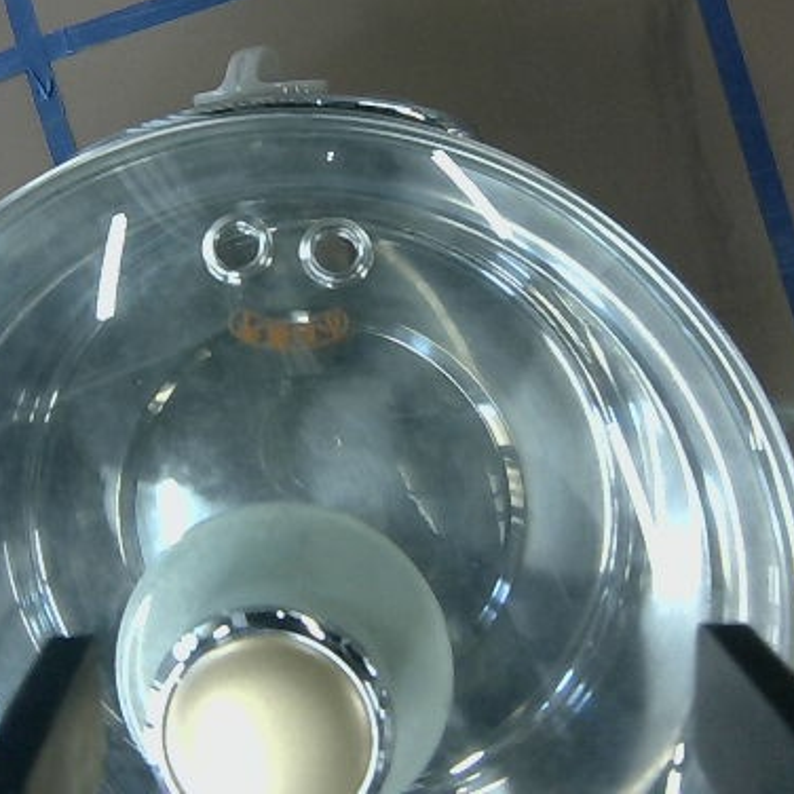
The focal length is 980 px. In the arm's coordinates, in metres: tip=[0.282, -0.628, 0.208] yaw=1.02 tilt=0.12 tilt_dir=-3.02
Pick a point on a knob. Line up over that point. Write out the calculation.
Knob: at (273, 719)
Where the gripper would land: (392, 591)
Offset right in the picture ≈ -0.020 m
Offset up in the picture ≈ -0.015 m
Picture right, in the arm's axes = (cos(yaw), sin(yaw)) = (cos(1.02), sin(1.02)) = (0.523, 0.852)
Picture up, in the arm's axes = (-sin(yaw), cos(yaw)) = (-0.852, 0.523)
Move = offset right · picture right + offset up · picture up = -0.020 · (0.523, 0.852) + (-0.015) · (-0.852, 0.523) = (0.002, -0.025) m
Goal = tip + move = (0.282, -0.628) + (0.002, -0.025) = (0.284, -0.653) m
Distance to move = √(0.002² + (-0.025)²) = 0.025 m
Lined up to begin with (within 0.02 m)? 0.025 ≥ 0.02, so no
